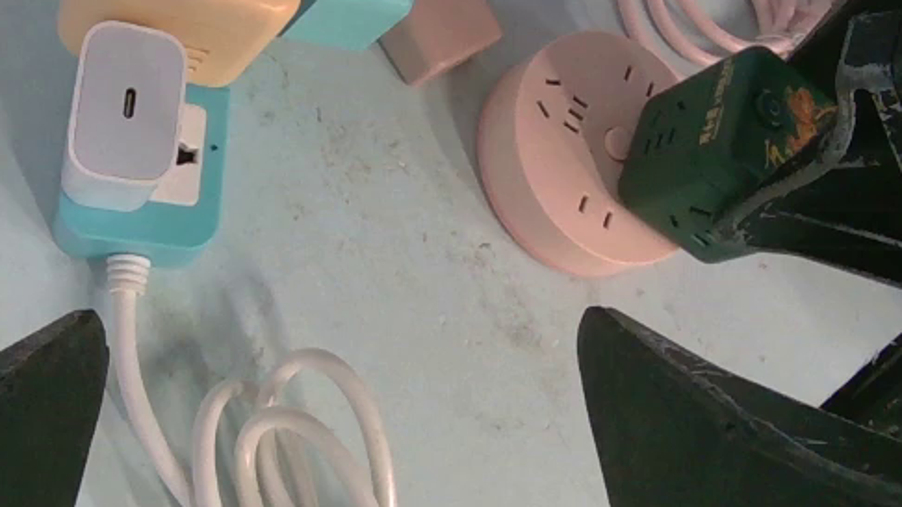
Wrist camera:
**Would pushing the white charger located at (121, 143) to the left, as seen from the camera, move it toward the teal block located at (357, 0)?**
No.

**To put the white charger located at (121, 143) on the opposite side of the teal block located at (357, 0) in the camera's view, should it be moved right or left?**
Right.

